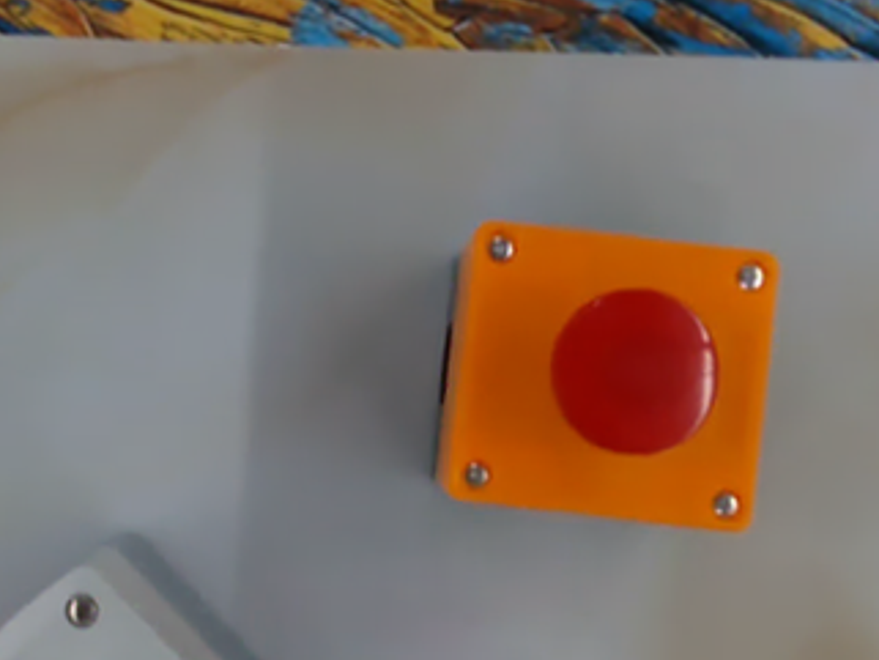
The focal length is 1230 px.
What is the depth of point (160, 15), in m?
0.381
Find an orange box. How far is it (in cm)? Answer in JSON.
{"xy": [524, 461], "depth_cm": 31.7}
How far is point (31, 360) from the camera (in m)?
0.379
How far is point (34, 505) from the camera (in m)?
0.379
